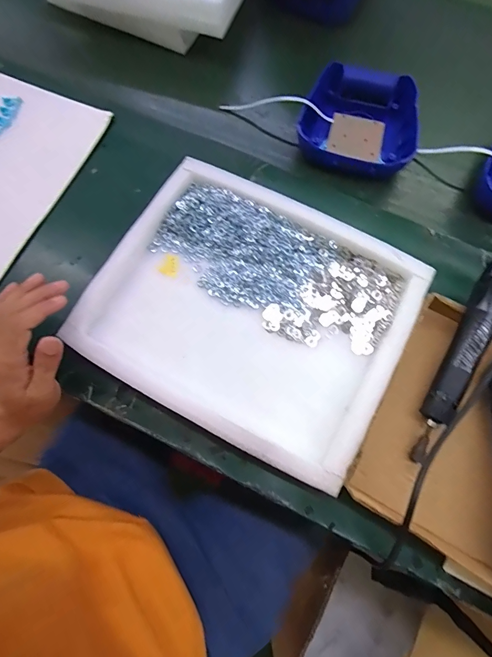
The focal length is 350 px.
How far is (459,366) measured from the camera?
0.40 m

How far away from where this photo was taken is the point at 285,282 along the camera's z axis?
0.44 metres

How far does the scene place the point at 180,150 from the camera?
1.718ft

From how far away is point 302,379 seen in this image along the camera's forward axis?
41.5 cm

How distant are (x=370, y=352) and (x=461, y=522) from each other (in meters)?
0.20

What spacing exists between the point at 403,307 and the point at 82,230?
0.44 metres

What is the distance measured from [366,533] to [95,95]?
73.7 centimetres

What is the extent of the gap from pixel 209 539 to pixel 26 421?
13.15 inches

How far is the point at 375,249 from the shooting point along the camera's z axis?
1.418ft

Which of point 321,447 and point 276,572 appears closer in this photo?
point 321,447

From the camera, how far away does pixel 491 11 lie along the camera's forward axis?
59.8cm

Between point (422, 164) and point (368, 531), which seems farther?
point (422, 164)

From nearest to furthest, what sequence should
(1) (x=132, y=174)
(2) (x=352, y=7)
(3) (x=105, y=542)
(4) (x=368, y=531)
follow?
(4) (x=368, y=531) < (3) (x=105, y=542) < (1) (x=132, y=174) < (2) (x=352, y=7)

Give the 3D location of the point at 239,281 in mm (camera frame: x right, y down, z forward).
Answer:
(-8, -60, 442)

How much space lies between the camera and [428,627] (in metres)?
0.69

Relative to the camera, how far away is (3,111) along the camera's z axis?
536 millimetres

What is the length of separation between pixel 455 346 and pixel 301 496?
0.25 m

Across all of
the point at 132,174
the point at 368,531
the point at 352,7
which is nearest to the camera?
the point at 368,531

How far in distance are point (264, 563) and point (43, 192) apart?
0.78m

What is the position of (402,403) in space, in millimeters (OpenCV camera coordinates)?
(185, 87, 417)

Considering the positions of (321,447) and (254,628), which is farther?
(254,628)

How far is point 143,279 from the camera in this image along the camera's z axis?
0.44 m

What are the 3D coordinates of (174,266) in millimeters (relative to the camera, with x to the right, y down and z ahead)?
(-91, -80, 452)
